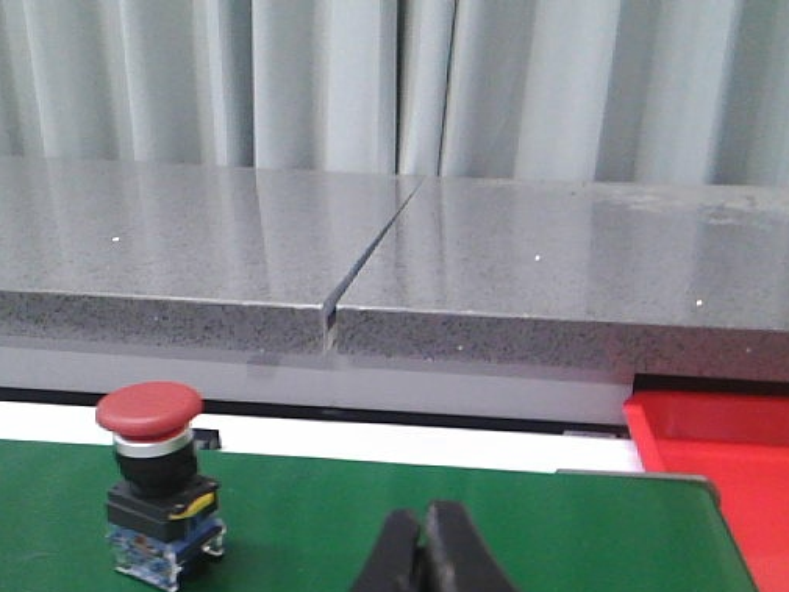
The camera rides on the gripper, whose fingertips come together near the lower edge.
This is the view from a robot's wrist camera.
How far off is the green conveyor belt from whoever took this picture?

323 millimetres

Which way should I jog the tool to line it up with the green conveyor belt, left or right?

right

